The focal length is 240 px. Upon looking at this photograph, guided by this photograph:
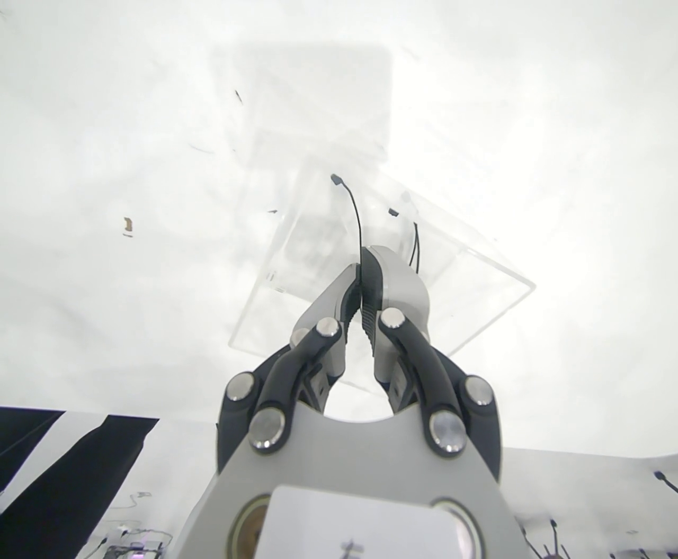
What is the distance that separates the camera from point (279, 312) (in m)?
0.15

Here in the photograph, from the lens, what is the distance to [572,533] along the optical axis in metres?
2.75

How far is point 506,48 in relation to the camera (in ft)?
0.27

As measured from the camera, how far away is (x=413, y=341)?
7.1cm

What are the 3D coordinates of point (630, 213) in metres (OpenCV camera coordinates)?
(0.132, -0.023, 0.115)

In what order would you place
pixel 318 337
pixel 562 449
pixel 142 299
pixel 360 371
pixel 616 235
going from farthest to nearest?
pixel 562 449 > pixel 360 371 > pixel 142 299 > pixel 616 235 > pixel 318 337

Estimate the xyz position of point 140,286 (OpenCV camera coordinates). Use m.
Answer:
(-0.132, 0.015, 0.142)

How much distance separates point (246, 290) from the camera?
14.3 centimetres

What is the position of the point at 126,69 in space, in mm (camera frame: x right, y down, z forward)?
(-87, -72, 88)

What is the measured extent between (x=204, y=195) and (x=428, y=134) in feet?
0.35

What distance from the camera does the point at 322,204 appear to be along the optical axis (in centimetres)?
11.4

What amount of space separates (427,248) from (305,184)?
0.07m

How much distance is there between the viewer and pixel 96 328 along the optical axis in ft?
0.53

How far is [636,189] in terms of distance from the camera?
0.356 feet

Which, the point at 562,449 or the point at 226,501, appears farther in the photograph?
the point at 562,449

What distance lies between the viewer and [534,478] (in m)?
1.89

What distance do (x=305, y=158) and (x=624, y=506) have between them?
13.863ft

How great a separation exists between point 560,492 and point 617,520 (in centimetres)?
147.8

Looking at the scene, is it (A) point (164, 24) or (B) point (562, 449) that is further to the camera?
(B) point (562, 449)

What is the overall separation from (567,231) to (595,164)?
0.104 feet

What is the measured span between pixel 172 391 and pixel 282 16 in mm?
265

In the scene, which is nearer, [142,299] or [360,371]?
[142,299]

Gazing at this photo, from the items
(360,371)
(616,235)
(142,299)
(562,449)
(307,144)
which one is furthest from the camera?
(562,449)
